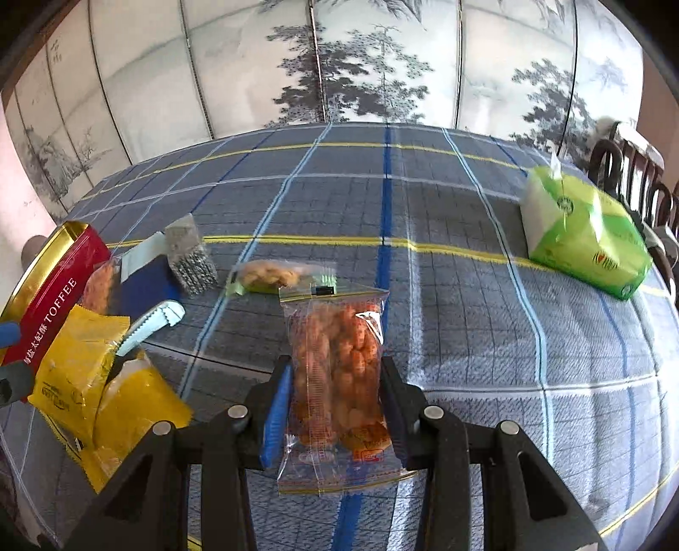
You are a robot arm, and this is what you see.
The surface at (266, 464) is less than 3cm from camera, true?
nope
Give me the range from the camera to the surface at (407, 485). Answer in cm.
9.0cm
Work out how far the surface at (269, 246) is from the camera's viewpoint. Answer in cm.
19.7cm
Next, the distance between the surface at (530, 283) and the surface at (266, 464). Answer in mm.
197mm
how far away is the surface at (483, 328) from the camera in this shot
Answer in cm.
13.6cm
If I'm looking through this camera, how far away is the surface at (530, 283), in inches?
6.0in
